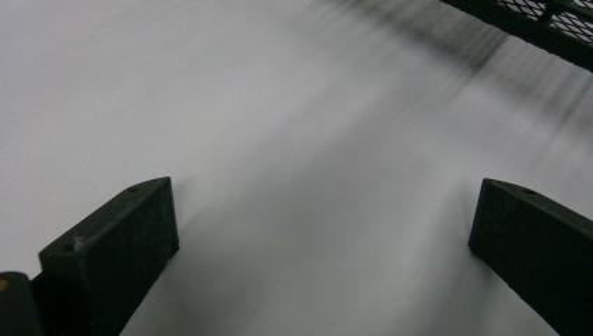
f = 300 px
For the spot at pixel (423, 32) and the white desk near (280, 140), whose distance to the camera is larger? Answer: The spot at pixel (423, 32)
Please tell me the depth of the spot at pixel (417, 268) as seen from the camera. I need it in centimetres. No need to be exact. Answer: 12 cm
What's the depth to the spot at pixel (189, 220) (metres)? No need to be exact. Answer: 0.14 m
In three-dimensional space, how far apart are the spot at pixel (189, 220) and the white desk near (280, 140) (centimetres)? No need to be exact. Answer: 6 cm
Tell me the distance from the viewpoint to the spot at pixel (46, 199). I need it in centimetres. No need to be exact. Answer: 14 cm
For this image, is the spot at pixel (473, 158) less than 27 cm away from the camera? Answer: Yes
